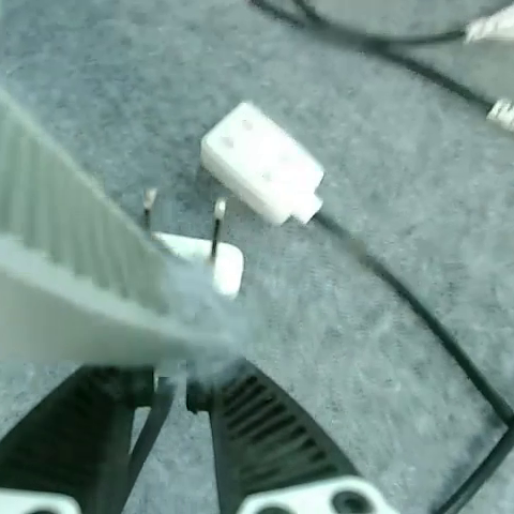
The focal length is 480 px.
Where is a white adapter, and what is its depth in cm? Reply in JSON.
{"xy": [251, 154], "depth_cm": 19.9}
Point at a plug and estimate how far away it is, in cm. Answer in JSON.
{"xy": [512, 117], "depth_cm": 22.6}
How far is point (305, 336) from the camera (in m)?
0.20
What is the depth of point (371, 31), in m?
0.25
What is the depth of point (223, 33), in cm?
24.4
